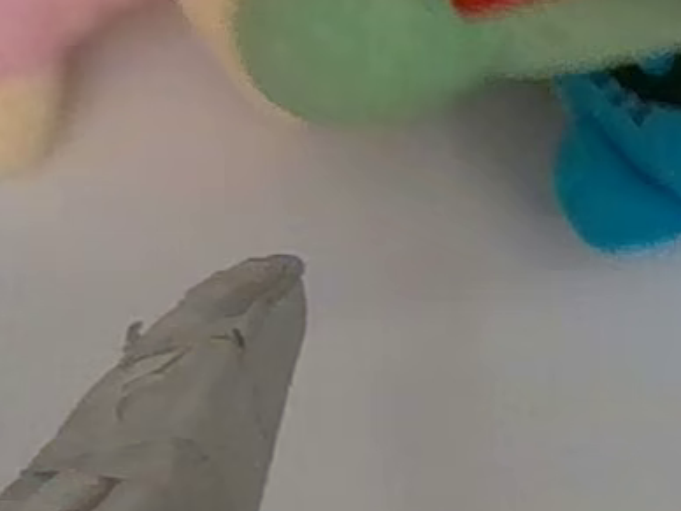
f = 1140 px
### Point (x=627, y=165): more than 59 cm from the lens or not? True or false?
false

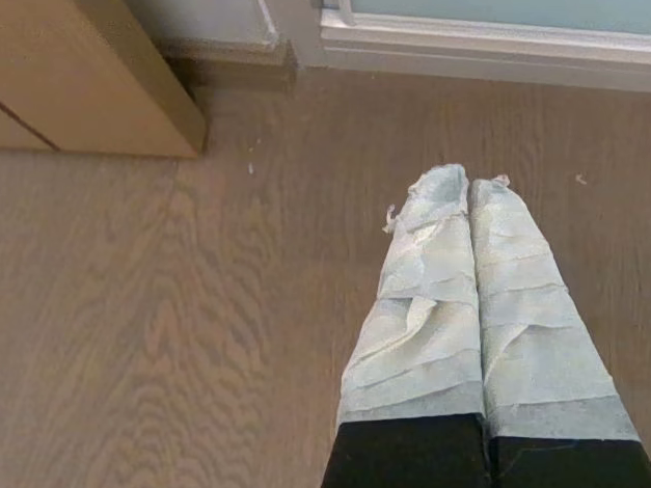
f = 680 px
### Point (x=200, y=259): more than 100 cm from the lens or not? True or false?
false

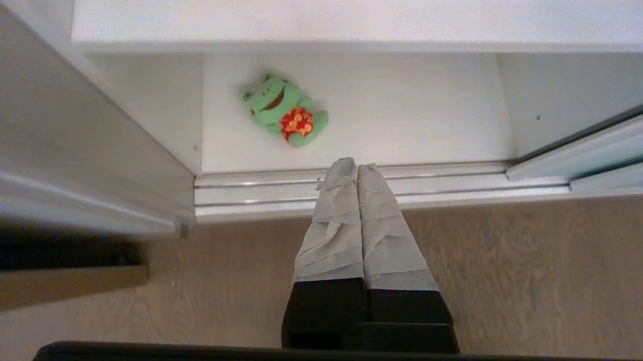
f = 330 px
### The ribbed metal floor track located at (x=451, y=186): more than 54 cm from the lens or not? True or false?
true

